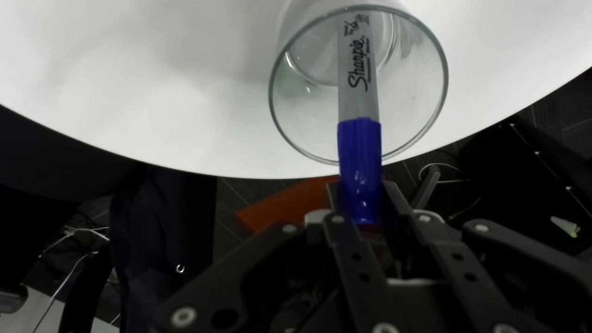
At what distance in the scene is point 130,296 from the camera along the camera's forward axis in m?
0.535

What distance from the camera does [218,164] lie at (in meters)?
0.299

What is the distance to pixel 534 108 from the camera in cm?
113.2

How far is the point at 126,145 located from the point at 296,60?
160mm

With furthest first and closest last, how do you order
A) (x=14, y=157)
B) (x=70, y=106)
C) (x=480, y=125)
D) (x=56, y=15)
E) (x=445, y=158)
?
1. (x=445, y=158)
2. (x=14, y=157)
3. (x=480, y=125)
4. (x=70, y=106)
5. (x=56, y=15)

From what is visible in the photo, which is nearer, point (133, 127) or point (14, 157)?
point (133, 127)

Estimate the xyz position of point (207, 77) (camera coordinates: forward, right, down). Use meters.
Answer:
(0.246, -0.066, -0.065)

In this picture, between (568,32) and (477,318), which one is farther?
(568,32)

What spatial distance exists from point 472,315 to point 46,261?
1.800 meters

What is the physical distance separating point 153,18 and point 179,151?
10.7 centimetres

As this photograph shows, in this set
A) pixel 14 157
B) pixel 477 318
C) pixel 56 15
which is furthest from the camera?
pixel 14 157

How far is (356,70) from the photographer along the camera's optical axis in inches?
6.82

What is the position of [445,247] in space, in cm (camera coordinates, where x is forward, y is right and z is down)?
(10.2, 4.4, 2.4)

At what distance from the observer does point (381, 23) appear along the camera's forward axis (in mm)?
217

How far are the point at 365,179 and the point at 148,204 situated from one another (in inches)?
22.11

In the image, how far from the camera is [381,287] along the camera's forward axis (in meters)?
0.084

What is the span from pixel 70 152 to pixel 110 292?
3.964 ft

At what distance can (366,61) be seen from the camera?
6.94 inches

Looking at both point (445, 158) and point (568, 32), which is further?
point (445, 158)

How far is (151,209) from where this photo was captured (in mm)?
610

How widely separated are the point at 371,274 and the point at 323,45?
6.89 inches

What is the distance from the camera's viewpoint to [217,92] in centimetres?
25.4

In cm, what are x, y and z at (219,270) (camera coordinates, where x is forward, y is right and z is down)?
(9.8, -2.3, 3.0)
